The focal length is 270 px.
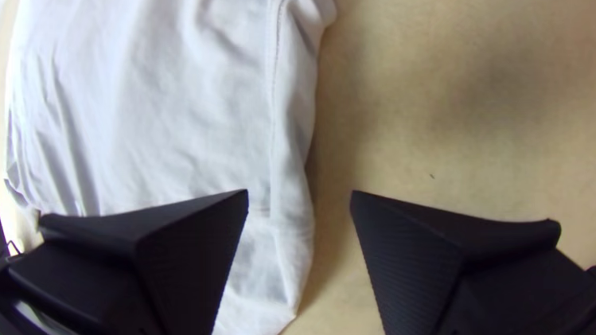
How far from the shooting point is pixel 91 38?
0.617ft

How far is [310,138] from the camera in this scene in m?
0.154

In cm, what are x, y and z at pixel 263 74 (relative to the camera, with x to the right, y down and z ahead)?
(-2.0, -5.5, 15.5)

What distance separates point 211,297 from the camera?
0.079 meters

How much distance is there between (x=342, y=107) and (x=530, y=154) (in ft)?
0.414

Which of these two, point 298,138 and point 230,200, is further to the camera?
point 298,138

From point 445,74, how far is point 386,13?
0.049 metres

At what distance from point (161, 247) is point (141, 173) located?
0.549ft

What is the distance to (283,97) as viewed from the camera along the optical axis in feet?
0.469

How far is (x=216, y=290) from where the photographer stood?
83 mm

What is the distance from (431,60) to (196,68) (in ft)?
0.486

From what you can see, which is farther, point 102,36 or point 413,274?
point 102,36

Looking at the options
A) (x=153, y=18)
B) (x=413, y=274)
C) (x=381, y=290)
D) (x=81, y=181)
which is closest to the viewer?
(x=413, y=274)

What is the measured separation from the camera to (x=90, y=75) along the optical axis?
19.3 centimetres

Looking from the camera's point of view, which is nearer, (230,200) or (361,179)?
(230,200)

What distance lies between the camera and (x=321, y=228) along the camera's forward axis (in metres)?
0.163

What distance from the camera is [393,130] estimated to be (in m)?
0.144

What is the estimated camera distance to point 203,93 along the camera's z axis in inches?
6.53

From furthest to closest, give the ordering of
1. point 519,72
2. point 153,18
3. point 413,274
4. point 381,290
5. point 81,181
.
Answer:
point 81,181
point 153,18
point 519,72
point 381,290
point 413,274

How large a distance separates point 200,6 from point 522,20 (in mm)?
221

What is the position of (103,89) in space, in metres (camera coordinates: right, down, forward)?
(-0.174, -0.062, 0.190)

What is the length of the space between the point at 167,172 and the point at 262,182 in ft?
0.245

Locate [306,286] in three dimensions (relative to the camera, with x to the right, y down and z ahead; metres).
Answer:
(0.006, 0.081, 0.172)
